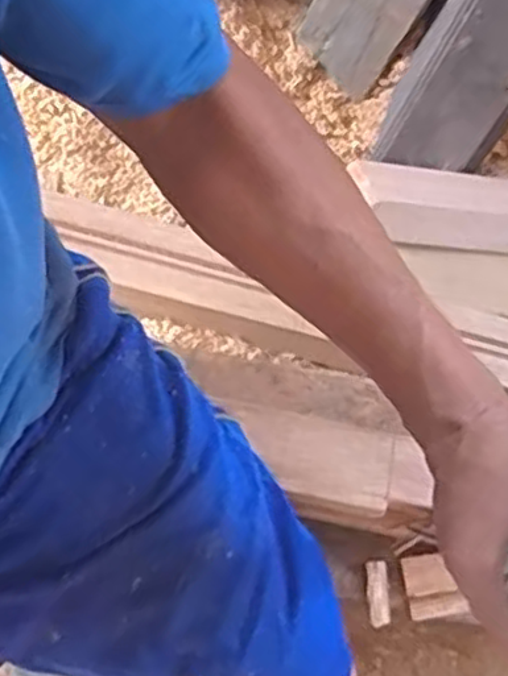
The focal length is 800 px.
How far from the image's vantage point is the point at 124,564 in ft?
1.640

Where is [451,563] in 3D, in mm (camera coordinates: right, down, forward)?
(82, 91, 351)

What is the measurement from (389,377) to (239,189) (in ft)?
0.385

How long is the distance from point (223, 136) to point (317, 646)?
32.7cm

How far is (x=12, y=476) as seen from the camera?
1.535 feet

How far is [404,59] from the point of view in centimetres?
94.5

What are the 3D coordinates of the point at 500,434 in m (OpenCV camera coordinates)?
(0.111, 0.041, 0.369)

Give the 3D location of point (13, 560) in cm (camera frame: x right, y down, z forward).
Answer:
(-14.1, 12.6, 49.4)

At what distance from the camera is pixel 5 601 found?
502 millimetres

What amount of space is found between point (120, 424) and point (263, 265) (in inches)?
5.79

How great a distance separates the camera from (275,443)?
1.928 ft

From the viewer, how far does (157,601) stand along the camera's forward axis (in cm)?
50.7

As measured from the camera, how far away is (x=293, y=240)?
0.391m

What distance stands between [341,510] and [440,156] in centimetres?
58.3

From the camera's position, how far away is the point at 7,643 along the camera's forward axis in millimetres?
520

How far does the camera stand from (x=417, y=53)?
926mm
